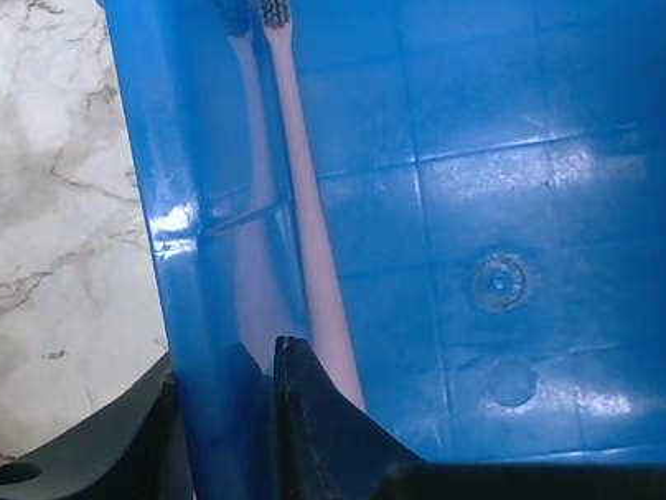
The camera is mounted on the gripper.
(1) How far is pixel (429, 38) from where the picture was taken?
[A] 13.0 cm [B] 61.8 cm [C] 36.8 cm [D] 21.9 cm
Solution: D
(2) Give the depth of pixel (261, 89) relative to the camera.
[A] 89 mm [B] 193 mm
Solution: B
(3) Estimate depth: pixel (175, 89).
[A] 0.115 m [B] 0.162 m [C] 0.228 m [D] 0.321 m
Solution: A
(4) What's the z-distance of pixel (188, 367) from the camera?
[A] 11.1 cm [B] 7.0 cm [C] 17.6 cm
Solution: A
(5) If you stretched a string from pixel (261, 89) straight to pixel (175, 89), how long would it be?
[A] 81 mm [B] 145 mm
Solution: A
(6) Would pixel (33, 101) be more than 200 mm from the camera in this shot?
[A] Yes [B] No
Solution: A
